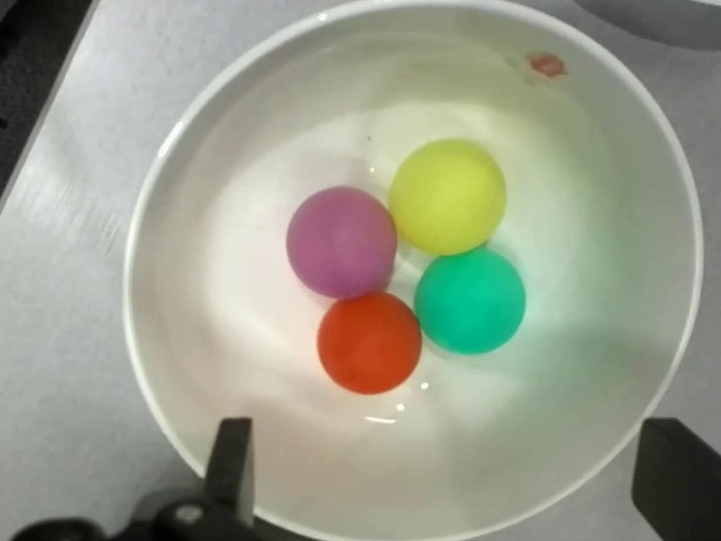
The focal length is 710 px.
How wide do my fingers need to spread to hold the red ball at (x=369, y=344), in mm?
approx. 42 mm

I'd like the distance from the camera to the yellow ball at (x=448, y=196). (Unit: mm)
approx. 238 mm

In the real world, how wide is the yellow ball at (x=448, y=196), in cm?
approx. 4.2 cm

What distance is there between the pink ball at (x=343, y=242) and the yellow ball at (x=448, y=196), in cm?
approx. 4.1 cm

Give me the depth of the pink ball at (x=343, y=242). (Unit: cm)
approx. 25.7 cm

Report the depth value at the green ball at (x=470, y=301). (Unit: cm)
approx. 26.2 cm

